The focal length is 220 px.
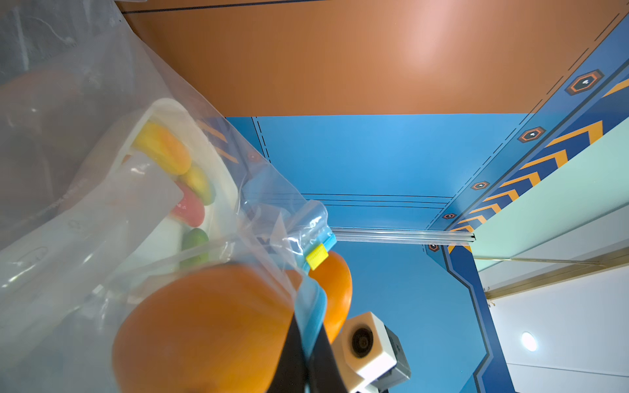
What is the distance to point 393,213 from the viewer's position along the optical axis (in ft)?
2.759

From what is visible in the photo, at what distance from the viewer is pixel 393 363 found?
0.502 ft

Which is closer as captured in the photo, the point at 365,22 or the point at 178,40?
the point at 365,22

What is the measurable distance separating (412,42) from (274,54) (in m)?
0.239

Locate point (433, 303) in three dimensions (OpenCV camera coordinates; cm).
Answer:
(47.8, 39.1, 83.1)

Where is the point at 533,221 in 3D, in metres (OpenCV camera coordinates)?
(0.997, 0.119, 0.969)

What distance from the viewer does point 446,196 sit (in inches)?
28.25

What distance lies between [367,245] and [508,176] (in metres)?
0.530

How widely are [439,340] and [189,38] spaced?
1072mm

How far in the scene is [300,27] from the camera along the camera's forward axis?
0.362 metres

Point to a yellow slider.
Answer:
(316, 257)

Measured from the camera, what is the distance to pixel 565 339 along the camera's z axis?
5.127ft

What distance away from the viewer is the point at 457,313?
808 millimetres

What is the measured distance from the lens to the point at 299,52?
39.6 cm

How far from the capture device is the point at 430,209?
2.608 ft

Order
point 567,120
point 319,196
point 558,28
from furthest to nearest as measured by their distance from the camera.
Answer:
1. point 319,196
2. point 567,120
3. point 558,28

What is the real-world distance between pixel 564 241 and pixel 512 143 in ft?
3.437

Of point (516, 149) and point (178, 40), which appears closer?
point (178, 40)
